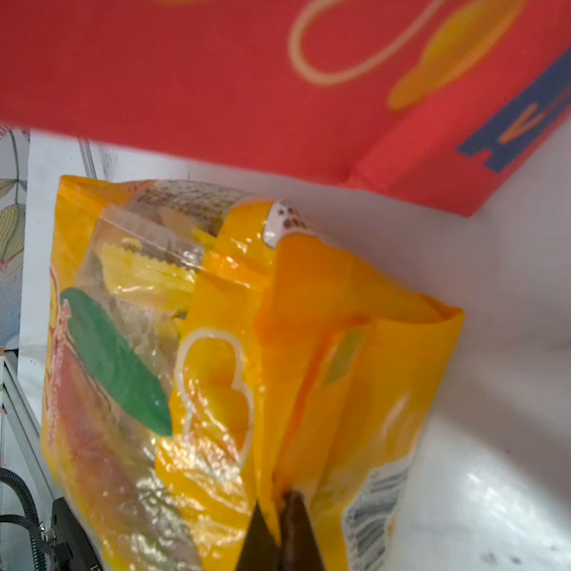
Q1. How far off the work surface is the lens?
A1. Roughly 117 mm

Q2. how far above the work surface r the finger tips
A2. Roughly 53 mm

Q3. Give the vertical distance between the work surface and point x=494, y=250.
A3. Roughly 0 mm

